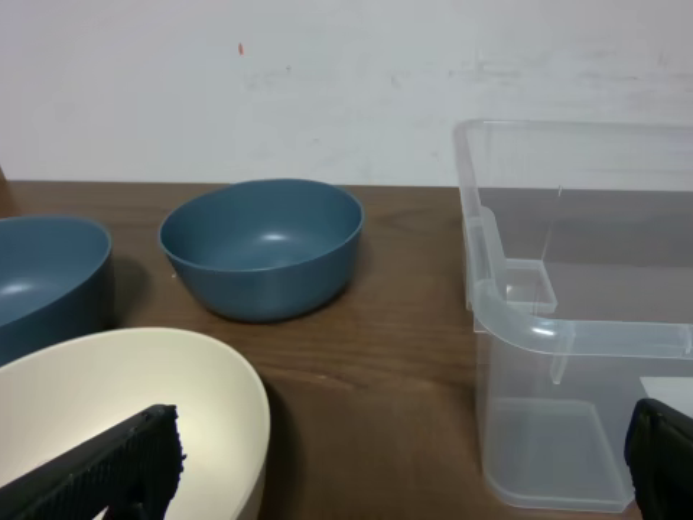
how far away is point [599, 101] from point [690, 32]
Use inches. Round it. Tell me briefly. ~4 inches
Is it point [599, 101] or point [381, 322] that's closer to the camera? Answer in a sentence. Point [381, 322] is closer to the camera.
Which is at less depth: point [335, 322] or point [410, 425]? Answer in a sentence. Point [410, 425] is closest.
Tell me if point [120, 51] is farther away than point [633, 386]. Yes
